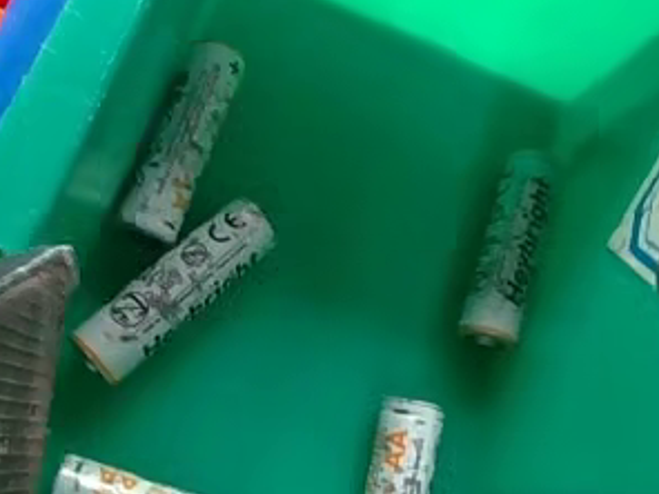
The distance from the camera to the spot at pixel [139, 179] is one hundred eighty-nine millimetres.
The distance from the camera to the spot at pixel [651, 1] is one hundred eighty-nine millimetres.
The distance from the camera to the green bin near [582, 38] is two hundred seven millimetres.
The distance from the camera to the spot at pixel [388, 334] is two hundred four millimetres.
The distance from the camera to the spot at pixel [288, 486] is one hundred eighty-seven millimetres.
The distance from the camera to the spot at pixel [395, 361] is two hundred two millimetres.
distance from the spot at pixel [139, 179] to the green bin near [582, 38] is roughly one hundred eight millimetres
